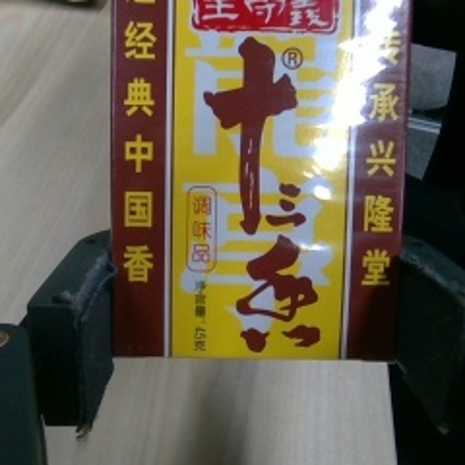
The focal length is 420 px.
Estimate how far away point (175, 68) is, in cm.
8.2
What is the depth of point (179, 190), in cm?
8.4
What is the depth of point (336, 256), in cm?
8.4
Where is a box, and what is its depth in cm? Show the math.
Position in the image: (260, 82)
Endpoints: (113, 180), (402, 180)
Apparent size = 402 - 113 = 289 px
True size ≈ 5.7 cm
Distance from the camera = focal length * true size / apparent size = 420 * 5.7 / 289 = 8.3 cm
